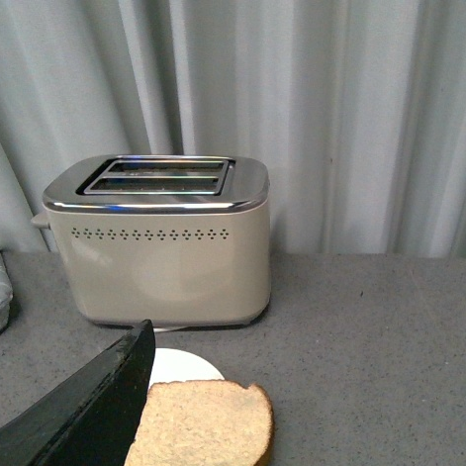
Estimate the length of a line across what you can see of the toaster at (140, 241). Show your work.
Actual size ≈ 23.7 cm
Endpoints: (55, 241), (268, 241)
Size in the image = 268 − 55 = 213 px
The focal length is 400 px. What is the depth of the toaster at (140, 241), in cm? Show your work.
Distance = focal length × actual size / size in the image = 400 × 23.7 / 213 = 44.5 cm
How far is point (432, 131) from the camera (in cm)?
60.9
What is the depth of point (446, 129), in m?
0.588
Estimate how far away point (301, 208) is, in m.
0.654
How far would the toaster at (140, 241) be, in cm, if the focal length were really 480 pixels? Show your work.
Distance = focal length × actual size / size in the image = 480 × 23.7 / 213 = 53.4 cm
